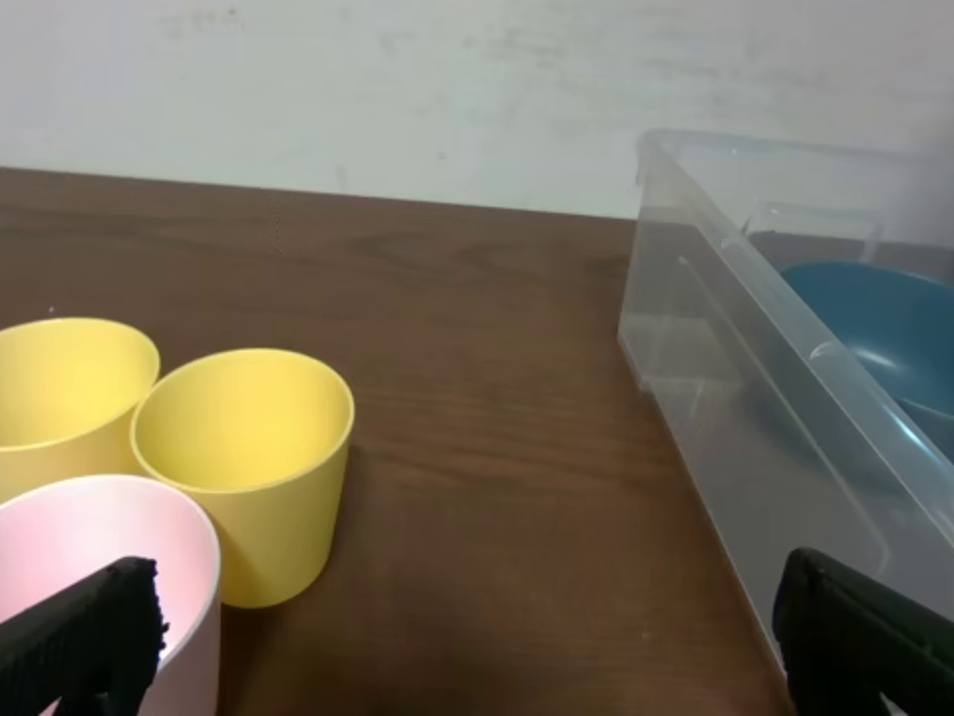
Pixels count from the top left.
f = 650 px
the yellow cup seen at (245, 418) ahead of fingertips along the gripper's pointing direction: 164 mm
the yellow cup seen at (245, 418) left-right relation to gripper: left
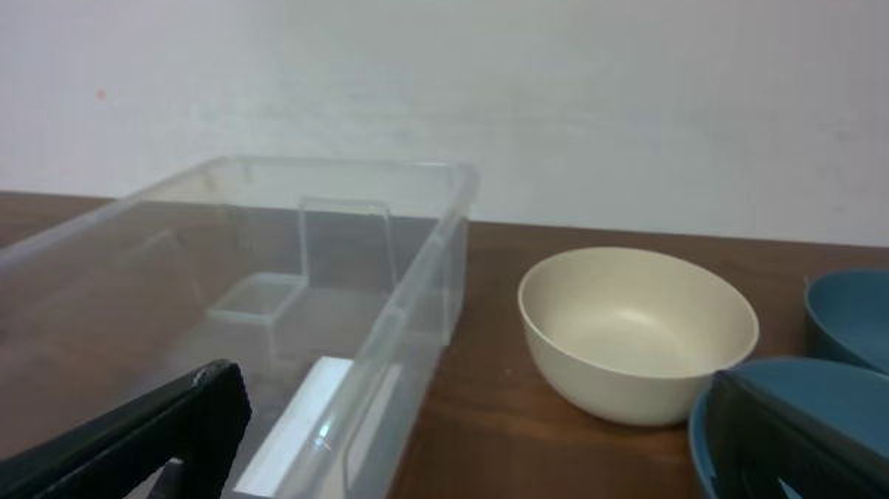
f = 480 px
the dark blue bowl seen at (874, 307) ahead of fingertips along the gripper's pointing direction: 259 mm
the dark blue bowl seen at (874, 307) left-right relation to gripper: right
